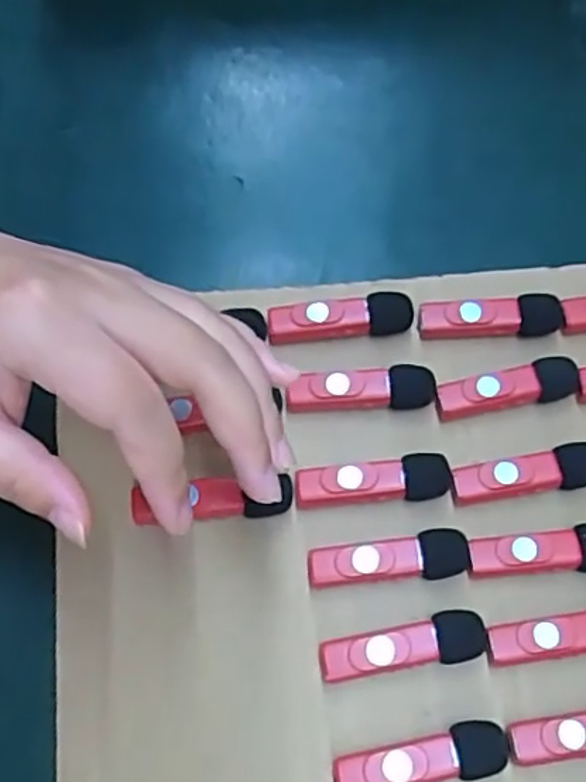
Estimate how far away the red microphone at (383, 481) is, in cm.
33.6
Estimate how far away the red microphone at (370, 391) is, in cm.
34.9
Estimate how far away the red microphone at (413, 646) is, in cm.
31.4
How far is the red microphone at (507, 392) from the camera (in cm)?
35.5
